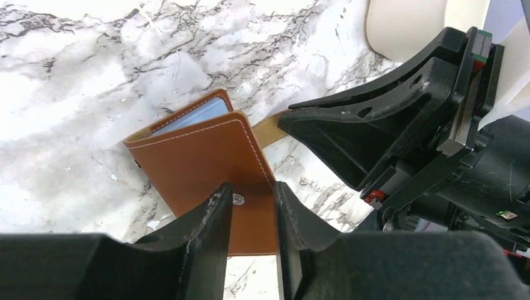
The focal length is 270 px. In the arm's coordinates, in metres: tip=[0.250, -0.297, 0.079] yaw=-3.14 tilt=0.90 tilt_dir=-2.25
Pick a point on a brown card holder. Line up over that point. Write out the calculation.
Brown card holder: pixel (192, 154)
Where the gripper would land: (254, 187)
Gap right in the picture ≈ -0.026 m
Gap up in the picture ≈ 0.019 m
Picture right, in the arm's axes = (cos(yaw), sin(yaw)) = (cos(-3.14), sin(-3.14)) = (-1.000, -0.002)
Picture up, in the arm's axes = (-sin(yaw), cos(yaw)) = (0.002, -1.000)
Move = gap right × picture right + gap up × picture up = -0.026 × (-1.000, -0.002) + 0.019 × (0.002, -1.000) = (0.026, -0.019) m
Goal = tip + move = (0.250, -0.297) + (0.026, -0.019) = (0.276, -0.316) m
Length of the move = √(0.026² + (-0.019)²) = 0.032 m
Already lined up (within 0.02 m)? 0.032 ≥ 0.02, so no
